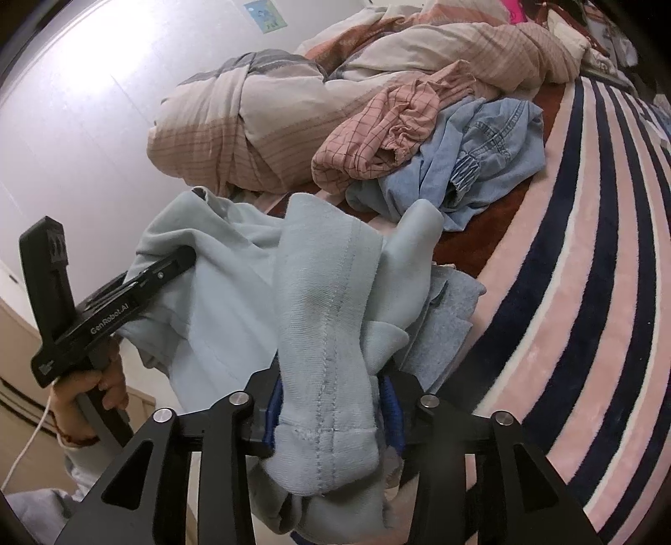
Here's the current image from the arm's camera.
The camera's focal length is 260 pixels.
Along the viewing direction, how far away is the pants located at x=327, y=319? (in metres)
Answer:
0.084 m
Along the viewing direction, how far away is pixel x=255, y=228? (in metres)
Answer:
0.230 m
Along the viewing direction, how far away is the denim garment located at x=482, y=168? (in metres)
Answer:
0.237 m
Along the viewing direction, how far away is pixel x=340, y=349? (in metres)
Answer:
0.080 m
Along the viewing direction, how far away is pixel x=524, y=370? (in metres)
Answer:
0.147 m
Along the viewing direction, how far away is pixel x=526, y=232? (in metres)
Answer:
0.209 m
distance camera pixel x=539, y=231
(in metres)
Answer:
0.202 m
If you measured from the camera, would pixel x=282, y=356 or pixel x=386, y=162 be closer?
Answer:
Pixel x=282, y=356
